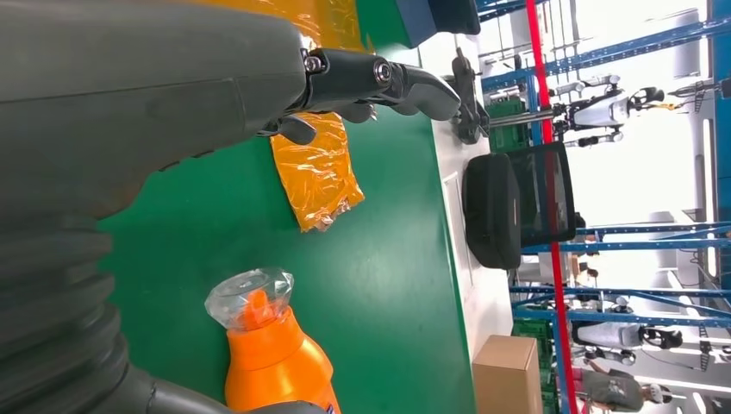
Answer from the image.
Question: camera to the spot at (115, 227) distance pls
Report lengths in cm. Answer in JSON.
Answer: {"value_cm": 21.2}

